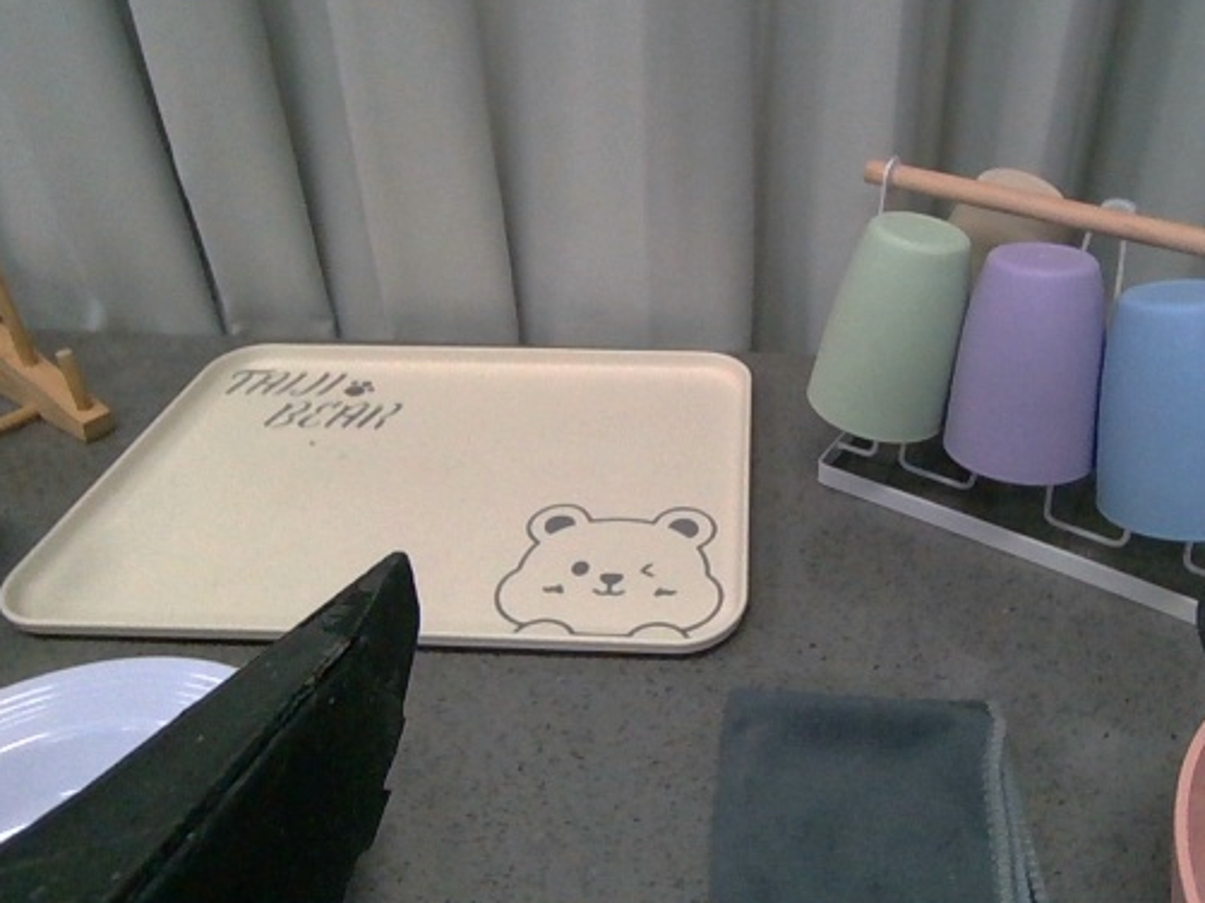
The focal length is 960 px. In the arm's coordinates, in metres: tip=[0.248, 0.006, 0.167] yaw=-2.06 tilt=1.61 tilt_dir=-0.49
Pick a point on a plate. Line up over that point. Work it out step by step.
Plate: at (30, 743)
Going straight down, the gripper lands: below the picture
Gap right in the picture ≈ -0.291 m
Gap up in the picture ≈ 0.192 m
Picture right, in the arm's axes = (cos(yaw), sin(yaw)) = (cos(-2.06), sin(-2.06)) = (-0.470, -0.883)
Picture up, in the arm's axes = (-sin(yaw), cos(yaw)) = (0.883, -0.470)
Move = gap right · picture right + gap up · picture up = -0.291 · (-0.470, -0.883) + 0.192 · (0.883, -0.470) = (0.306, 0.167) m
Target = tip + move = (0.248, 0.006) + (0.306, 0.167) = (0.554, 0.173) m
Length of the move = √(0.306² + 0.167²) = 0.349 m
Lined up already (within 0.02 m)? 0.349 ≥ 0.02, so no
